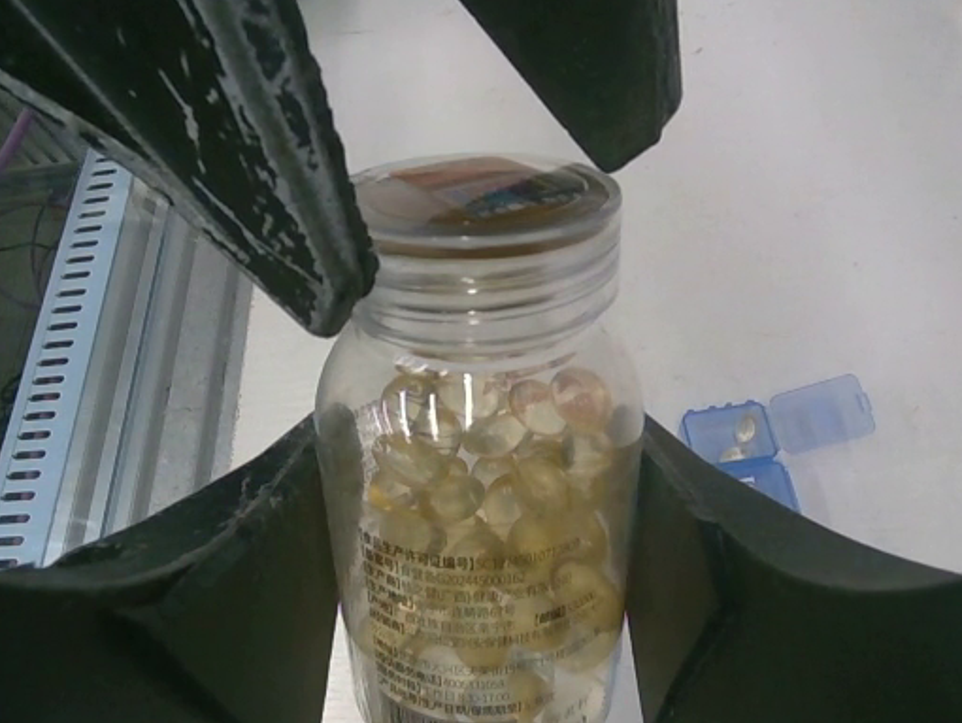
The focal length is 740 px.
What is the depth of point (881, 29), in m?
0.46
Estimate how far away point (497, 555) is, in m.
0.10
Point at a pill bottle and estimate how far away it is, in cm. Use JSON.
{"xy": [481, 410], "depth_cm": 9.3}
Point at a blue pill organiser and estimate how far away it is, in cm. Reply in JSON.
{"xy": [742, 438], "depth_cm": 33.1}
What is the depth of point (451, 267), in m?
0.09
